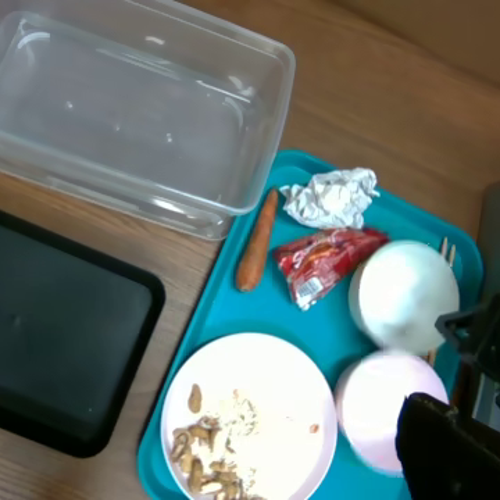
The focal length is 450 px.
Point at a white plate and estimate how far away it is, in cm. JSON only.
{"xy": [249, 363], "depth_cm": 48.3}
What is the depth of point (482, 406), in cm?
48.0
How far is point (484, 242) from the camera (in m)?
0.555
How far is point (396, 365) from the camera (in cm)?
48.0
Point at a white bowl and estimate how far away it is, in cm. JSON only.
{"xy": [403, 285], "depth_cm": 48.7}
